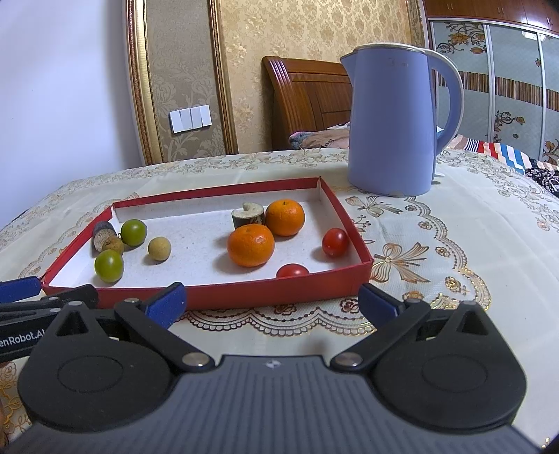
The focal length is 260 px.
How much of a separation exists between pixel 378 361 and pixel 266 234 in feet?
0.609

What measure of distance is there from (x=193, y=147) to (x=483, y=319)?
1092 millimetres

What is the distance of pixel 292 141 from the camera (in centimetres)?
115.6

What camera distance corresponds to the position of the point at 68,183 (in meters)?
0.700

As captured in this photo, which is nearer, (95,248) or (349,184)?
(95,248)

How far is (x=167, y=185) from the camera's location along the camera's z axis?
0.497 meters

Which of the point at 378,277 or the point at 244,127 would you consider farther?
the point at 244,127

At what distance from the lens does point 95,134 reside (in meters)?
0.815

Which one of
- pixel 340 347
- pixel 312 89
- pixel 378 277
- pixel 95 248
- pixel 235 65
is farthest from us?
pixel 312 89

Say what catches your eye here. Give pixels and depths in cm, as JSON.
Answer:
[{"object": "blue kettle", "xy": [390, 122], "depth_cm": 32.5}, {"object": "worktop", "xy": [454, 244], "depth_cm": 23.7}, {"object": "upright cut cane stub", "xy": [249, 215], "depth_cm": 26.3}, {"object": "red tray", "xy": [280, 297], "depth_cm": 19.1}]

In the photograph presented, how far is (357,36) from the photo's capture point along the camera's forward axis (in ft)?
4.834

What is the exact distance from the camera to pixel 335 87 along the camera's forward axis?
4.436 feet

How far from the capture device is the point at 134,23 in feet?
2.154

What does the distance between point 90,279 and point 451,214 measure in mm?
459

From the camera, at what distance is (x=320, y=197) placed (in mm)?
346

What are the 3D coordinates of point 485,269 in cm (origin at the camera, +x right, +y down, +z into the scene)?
(21.3, 4.9, 19.2)

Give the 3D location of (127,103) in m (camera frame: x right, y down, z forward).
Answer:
(-0.585, -0.472, 0.856)

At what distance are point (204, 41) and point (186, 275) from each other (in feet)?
3.429
